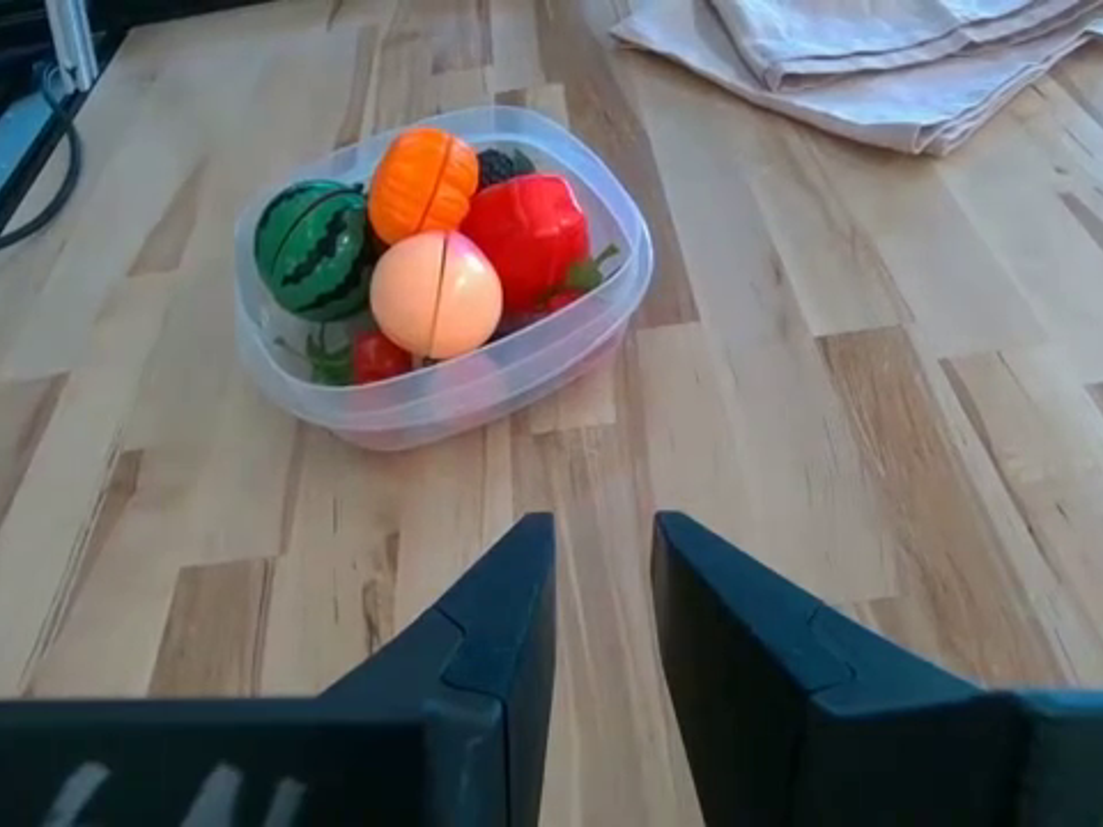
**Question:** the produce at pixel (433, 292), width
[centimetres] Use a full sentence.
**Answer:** For the produce at pixel (433, 292), the width is 4.7 centimetres.

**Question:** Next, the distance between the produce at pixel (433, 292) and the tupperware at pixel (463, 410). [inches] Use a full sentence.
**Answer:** As the crow flies, the produce at pixel (433, 292) to the tupperware at pixel (463, 410) is 1.7 inches.

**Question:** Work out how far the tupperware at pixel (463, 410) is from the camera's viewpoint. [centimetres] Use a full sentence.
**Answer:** The z-distance from the camera to the tupperware at pixel (463, 410) is 26.5 centimetres.

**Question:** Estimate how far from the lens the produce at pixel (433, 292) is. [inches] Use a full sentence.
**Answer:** In camera coordinates, the produce at pixel (433, 292) has a depth of 10.4 inches.

